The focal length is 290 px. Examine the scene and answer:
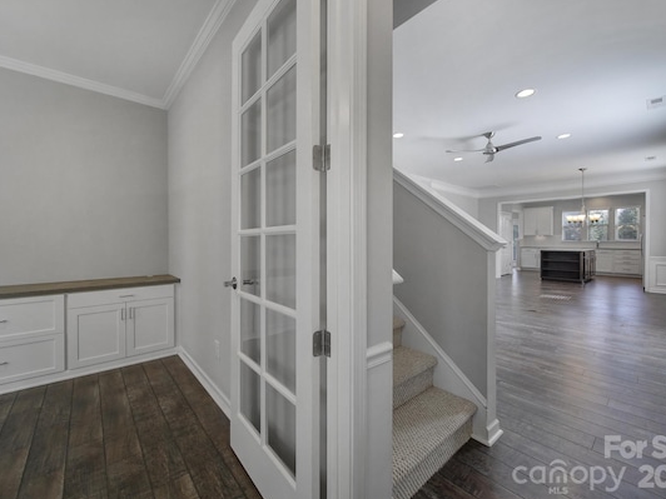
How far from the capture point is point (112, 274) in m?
2.97

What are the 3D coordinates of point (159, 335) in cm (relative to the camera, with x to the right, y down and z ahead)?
(-170, 84, 284)

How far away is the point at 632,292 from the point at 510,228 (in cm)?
376

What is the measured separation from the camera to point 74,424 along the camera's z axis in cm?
186

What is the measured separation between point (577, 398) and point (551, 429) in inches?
21.8

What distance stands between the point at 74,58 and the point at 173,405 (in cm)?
295

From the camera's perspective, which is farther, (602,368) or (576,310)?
(576,310)

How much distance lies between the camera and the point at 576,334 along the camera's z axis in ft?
11.6

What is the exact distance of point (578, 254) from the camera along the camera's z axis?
7376mm

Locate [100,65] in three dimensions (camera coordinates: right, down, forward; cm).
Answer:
(-206, -164, 250)

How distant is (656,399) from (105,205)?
497 centimetres

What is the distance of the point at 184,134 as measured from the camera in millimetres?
2681

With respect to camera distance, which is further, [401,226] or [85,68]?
[85,68]

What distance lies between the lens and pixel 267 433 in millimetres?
1341

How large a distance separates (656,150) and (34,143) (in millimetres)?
8638

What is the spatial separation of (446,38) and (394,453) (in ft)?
9.14

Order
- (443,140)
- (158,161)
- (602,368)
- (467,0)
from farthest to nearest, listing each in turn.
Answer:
1. (443,140)
2. (158,161)
3. (602,368)
4. (467,0)

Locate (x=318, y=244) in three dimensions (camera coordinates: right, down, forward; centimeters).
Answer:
(-5, -2, 101)

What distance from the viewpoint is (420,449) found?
4.65ft

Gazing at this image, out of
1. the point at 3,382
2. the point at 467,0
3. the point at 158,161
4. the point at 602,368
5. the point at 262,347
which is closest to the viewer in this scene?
the point at 262,347

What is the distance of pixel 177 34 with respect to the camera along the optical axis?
2.16 meters

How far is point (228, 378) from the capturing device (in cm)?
196

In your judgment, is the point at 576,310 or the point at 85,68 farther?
the point at 576,310
